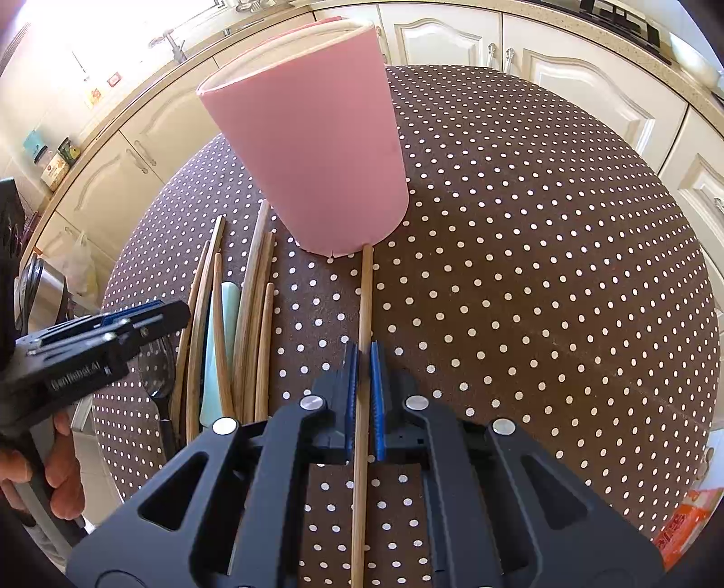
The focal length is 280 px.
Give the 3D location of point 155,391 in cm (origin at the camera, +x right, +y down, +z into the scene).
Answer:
(-13.4, 7.3, 13.2)

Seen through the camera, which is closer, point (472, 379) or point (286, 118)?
point (286, 118)

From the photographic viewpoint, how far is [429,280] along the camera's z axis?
0.144m

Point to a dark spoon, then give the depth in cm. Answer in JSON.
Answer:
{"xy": [156, 362], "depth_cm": 14.0}

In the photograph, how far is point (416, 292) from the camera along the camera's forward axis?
0.467 ft

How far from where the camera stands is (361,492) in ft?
0.325

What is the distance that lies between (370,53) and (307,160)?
0.047 m

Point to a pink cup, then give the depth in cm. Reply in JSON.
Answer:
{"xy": [312, 149], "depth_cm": 9.2}

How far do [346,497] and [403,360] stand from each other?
2.92 inches

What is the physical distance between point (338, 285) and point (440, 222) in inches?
2.75

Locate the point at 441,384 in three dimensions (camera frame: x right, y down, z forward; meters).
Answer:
(0.036, 0.048, 0.118)

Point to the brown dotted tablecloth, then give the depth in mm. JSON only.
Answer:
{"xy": [543, 271], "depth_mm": 130}

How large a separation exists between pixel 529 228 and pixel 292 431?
0.516 feet

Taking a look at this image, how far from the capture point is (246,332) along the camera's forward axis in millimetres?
146

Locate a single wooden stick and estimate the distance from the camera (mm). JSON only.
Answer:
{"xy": [364, 308], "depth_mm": 140}

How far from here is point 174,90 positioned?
65.3 cm

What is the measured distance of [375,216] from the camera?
0.135 m

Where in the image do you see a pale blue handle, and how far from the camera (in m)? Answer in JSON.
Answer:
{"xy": [210, 383], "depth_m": 0.132}

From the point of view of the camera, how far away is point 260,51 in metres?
0.099

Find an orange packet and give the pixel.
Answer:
[683,519]

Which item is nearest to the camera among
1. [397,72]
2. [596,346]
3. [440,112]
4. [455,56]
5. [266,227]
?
[596,346]

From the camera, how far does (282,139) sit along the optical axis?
0.087 metres

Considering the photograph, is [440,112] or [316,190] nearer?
[316,190]
